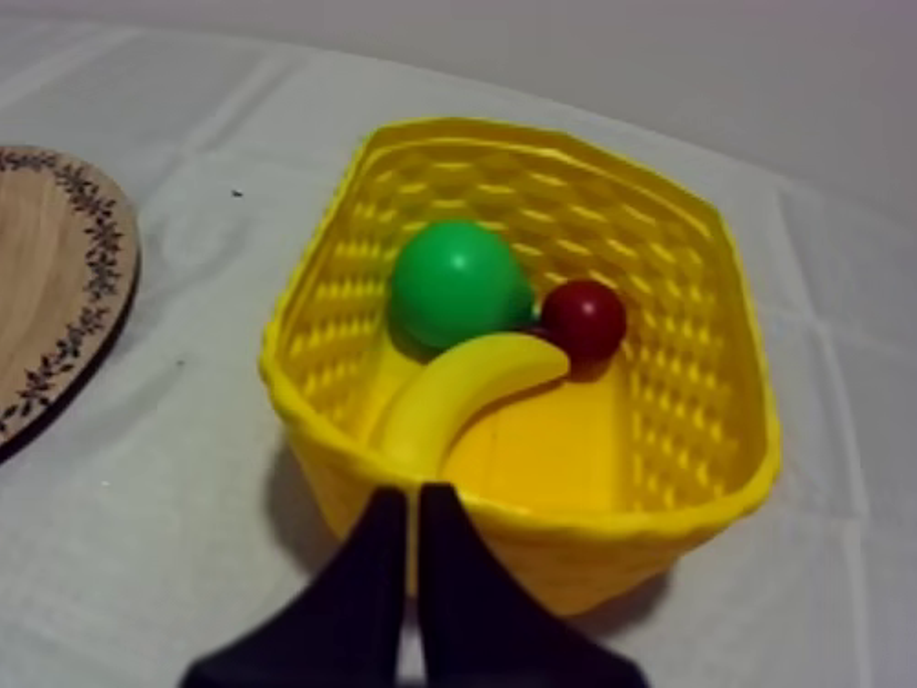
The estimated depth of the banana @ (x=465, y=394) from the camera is 32 centimeters.
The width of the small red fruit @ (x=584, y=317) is 5 centimeters.
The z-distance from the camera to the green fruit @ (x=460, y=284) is 34 centimeters.
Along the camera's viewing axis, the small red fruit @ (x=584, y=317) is 36 centimeters out.
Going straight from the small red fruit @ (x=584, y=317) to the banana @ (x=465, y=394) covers 8 centimeters.
